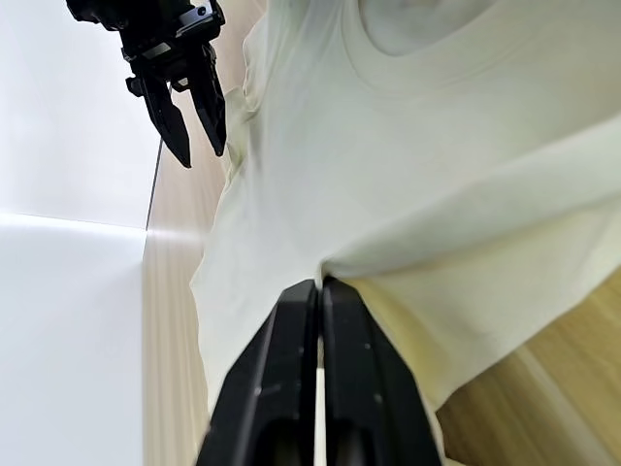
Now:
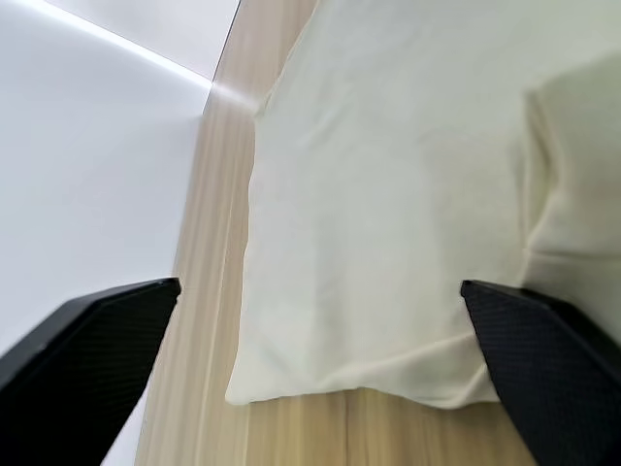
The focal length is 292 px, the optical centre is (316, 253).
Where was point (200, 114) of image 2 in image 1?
[140, 260]
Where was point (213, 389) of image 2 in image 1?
out of view
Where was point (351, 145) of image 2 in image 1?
[254, 311]
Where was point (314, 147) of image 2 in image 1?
[234, 308]
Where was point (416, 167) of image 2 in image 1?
hidden
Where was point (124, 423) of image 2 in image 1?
out of view
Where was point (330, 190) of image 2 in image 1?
hidden
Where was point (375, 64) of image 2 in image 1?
[254, 261]
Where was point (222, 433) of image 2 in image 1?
out of view
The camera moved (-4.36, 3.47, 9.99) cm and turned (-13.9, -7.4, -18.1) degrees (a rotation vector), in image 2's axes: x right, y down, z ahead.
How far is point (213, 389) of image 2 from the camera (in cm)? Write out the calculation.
Same point in image 1: out of view, so can't triangulate
Depth ≈ 27.8 cm
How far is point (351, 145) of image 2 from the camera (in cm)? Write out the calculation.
Same point in image 1: (254, 311)
Lens distortion: small
With the camera's turn undone = (254, 311) rotated by (13.9, 7.4, 18.1) degrees = (289, 224)
Parallax in y = 224 − 145 = 79 px
Pixels from centre = 224 − 253 = -29 px
Depth = (focal length × move down − pixels from centre × move ahead) / parallax = (292 × 3.47 − (-29) × 9.99) / 79 = (1013.24 − (-289.71)) / 79 = 1302.95 / 79 = 16.5 cm
